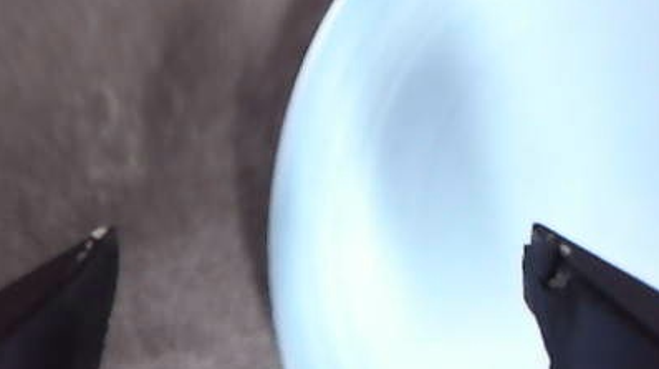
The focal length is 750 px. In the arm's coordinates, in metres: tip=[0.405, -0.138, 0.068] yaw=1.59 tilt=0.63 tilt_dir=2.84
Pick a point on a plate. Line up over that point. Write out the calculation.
Plate: pixel (583, 45)
Where the gripper would land: (285, 259)
Offset right in the image ≈ 0.084 m
Offset up in the image ≈ 0.058 m
Image right, in the arm's axes = (cos(yaw), sin(yaw)) = (cos(1.59), sin(1.59)) = (-0.019, 1.000)
Image up, in the arm's axes = (-sin(yaw), cos(yaw)) = (-1.000, -0.019)
Move = offset right * image right + offset up * image up = 0.084 * (-0.019, 1.000) + 0.058 * (-1.000, -0.019) = (-0.060, 0.083) m
Target = tip + move = (0.405, -0.138) + (-0.060, 0.083) = (0.345, -0.055) m
Distance to move = sqrt((-0.060)^2 + 0.083^2) = 0.102 m
Lined up to begin with (within 0.02 m)? 0.102 >= 0.02, so no
